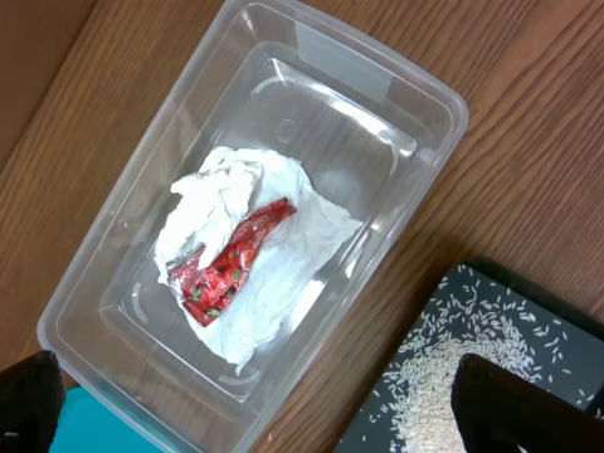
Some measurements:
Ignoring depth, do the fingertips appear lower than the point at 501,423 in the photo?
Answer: No
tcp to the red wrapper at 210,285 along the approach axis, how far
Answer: Roughly 24.2 cm
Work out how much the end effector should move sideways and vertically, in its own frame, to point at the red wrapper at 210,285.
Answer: 4.2 cm left / 13.2 cm down
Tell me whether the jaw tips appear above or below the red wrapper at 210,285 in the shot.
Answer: Below
